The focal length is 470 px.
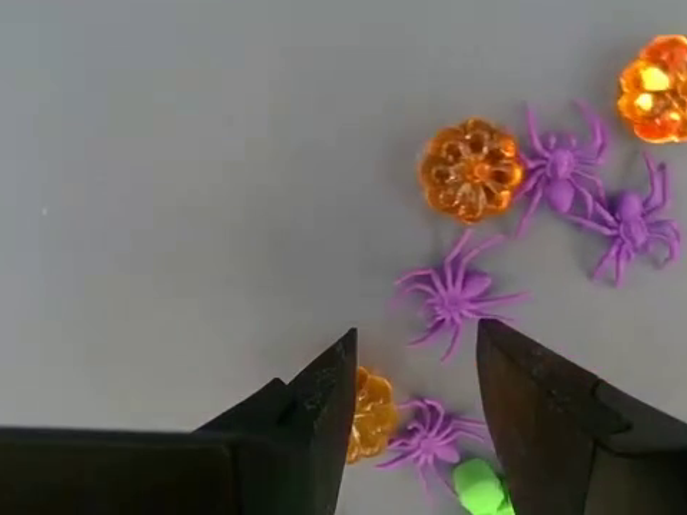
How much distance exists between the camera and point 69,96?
106mm

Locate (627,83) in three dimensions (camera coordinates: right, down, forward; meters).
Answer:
(0.066, -0.040, 0.104)

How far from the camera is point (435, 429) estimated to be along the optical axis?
127mm

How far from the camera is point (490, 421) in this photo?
0.093m

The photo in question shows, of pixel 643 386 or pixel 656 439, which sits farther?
pixel 643 386

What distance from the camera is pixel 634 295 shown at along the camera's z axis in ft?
0.398

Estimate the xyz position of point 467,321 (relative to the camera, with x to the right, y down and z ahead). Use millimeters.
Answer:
(33, 17, 121)

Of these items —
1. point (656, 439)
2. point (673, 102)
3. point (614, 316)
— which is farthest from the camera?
point (614, 316)

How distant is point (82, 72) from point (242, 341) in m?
0.072

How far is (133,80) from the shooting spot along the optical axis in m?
0.106

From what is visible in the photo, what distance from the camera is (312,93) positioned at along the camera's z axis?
107 mm

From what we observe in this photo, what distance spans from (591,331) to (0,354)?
0.508 ft

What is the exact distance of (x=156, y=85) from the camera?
106 mm

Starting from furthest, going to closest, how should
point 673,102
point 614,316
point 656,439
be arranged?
point 614,316 → point 673,102 → point 656,439

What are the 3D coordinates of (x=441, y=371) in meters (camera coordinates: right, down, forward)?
(0.027, 0.031, 0.125)

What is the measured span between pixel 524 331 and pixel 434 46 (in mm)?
76

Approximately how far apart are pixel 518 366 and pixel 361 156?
0.060m

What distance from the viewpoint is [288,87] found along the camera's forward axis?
0.107 meters

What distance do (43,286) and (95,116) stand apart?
4.4 centimetres

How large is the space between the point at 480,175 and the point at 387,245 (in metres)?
0.028

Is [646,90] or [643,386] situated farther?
[643,386]

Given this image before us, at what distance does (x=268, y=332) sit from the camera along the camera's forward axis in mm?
120

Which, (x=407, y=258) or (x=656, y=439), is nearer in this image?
(x=656, y=439)
